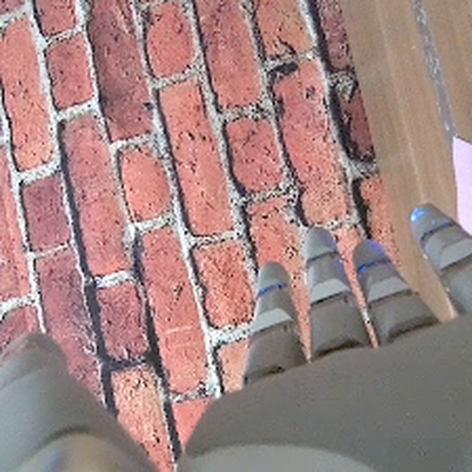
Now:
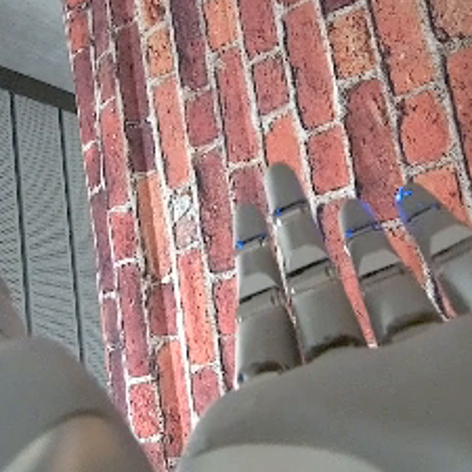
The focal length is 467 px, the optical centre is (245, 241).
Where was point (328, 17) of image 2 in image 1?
out of view
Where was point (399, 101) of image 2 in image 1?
[145, 9]
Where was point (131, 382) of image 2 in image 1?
out of view
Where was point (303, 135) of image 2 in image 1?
[41, 42]
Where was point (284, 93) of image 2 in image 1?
out of view
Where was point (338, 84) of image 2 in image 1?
out of view
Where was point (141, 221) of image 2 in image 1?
out of view
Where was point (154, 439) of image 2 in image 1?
out of view
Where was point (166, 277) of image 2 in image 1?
out of view
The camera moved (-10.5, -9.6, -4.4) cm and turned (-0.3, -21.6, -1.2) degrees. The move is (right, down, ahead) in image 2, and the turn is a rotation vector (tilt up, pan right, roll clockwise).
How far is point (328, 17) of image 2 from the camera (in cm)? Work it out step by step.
Same point in image 1: out of view, so can't triangulate
Estimated depth: about 69.0 cm
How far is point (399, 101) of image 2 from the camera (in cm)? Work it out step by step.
Same point in image 1: (145, 9)
Lens distortion: small, but non-square pixels can throw off triangulation
Estimated depth: about 62.9 cm
